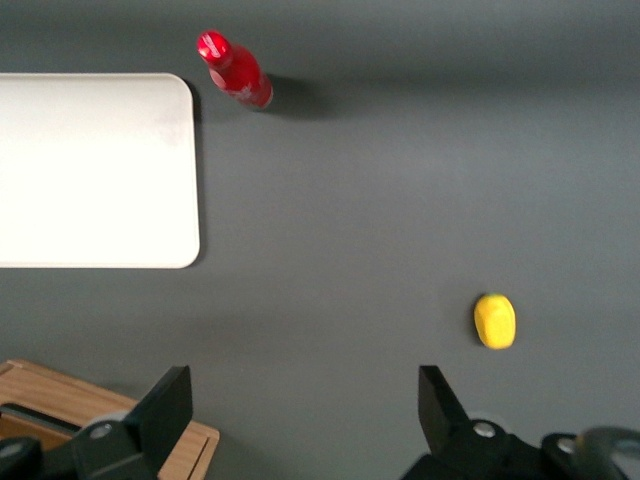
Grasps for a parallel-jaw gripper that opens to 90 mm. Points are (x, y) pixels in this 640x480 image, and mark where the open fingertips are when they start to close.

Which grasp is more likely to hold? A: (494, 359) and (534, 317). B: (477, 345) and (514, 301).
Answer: B

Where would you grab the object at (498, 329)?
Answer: [[464, 320], [516, 327]]

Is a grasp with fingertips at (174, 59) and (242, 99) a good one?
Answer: No

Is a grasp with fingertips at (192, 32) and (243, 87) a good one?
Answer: Yes

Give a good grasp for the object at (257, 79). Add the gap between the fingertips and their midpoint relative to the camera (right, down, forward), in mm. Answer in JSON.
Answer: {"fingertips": [[203, 73], [240, 42]], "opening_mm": 48, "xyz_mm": [-101, -178, 374]}

